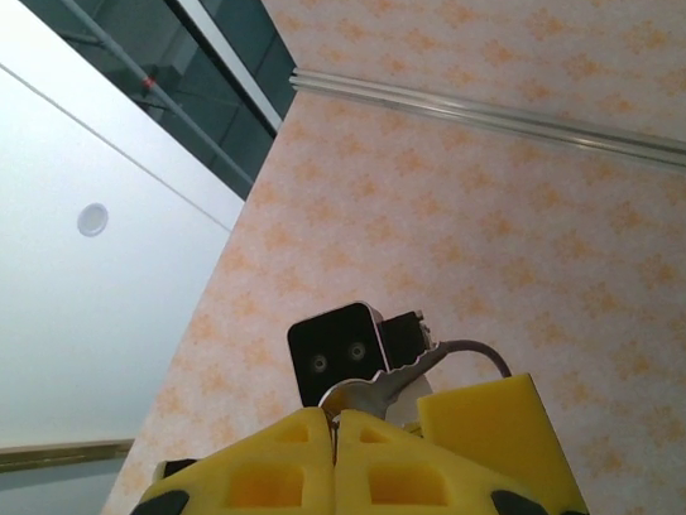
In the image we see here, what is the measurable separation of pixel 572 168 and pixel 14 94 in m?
1.373

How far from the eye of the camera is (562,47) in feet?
2.193

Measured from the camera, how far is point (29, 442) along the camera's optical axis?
165.7cm

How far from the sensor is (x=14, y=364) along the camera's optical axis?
1.516 metres

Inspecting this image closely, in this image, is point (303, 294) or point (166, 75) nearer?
point (303, 294)

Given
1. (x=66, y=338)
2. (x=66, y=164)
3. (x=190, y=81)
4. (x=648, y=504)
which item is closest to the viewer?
(x=648, y=504)

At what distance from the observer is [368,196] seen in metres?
0.895

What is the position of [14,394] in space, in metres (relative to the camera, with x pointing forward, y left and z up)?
(1.548, 1.041, -0.434)

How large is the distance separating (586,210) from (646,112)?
0.542ft

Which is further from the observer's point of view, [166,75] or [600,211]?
[166,75]

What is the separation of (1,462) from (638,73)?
2.009 m

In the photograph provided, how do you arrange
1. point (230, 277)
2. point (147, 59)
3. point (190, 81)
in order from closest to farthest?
point (230, 277) < point (147, 59) < point (190, 81)

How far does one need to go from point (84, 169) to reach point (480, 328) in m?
1.347

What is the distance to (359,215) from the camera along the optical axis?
890 millimetres

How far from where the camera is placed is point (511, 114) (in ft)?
2.760

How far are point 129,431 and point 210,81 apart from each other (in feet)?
5.522

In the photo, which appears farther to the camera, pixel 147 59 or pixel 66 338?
pixel 147 59

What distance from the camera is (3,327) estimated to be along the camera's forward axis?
145.0cm

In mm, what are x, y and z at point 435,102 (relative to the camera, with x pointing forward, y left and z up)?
(881, -165, 278)

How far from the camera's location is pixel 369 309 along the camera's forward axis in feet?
0.712

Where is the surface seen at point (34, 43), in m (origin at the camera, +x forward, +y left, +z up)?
(1.294, 0.826, 0.574)

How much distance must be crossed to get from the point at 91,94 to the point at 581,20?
1.402 meters

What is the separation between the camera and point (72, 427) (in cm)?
180.3
